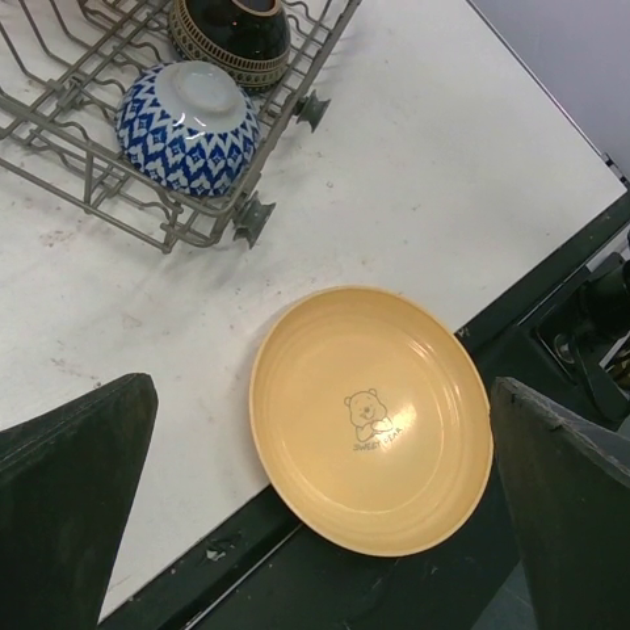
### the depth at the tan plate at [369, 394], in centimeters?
Maybe 44.3 centimeters.

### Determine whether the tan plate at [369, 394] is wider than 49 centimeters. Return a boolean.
false

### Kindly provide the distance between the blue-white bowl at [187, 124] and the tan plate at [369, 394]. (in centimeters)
Looks like 24.3 centimeters.

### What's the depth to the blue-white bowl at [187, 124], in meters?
The depth is 0.411 meters.

